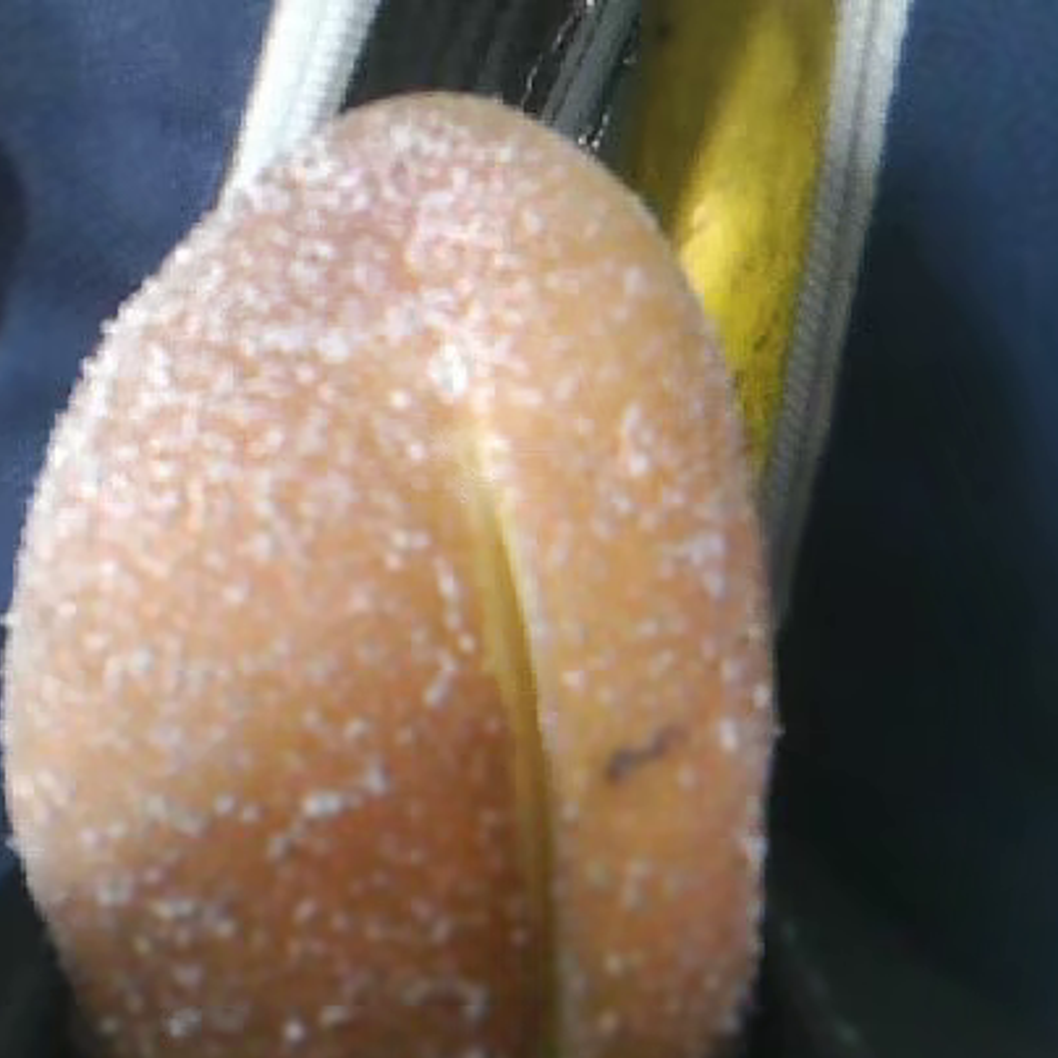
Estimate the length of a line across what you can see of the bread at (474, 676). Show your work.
Physical size ≈ 4.9 cm
Edges: (6, 676), (766, 676)
Apparent size = 766 − 6 = 760 px
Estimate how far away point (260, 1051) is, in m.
0.08
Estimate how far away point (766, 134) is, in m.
0.13
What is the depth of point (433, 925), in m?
0.07
